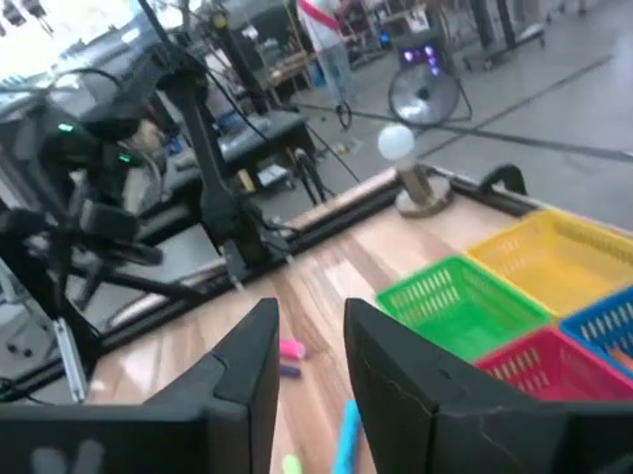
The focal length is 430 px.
The left/right displacement of the blue basket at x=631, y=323 relative to the tool tip is twenty-nine centimetres to the right.
The gripper's remaining advance to be level with the blue basket is twenty-two centimetres.
